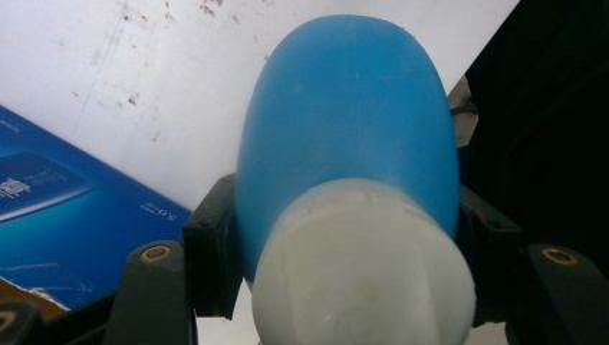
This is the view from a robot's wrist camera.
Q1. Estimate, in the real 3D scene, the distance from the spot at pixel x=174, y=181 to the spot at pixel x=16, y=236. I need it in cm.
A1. About 14.3 centimeters

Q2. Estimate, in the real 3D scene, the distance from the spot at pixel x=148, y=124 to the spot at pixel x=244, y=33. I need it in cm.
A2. About 13.4 centimeters

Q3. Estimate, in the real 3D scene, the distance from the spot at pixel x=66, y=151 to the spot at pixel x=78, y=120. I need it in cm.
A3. About 3.5 centimeters

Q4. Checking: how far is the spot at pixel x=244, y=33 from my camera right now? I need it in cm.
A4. About 29.1 centimeters

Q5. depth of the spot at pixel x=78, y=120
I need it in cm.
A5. About 32.0 centimeters

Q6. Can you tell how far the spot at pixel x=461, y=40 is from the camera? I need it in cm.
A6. About 28.6 centimeters

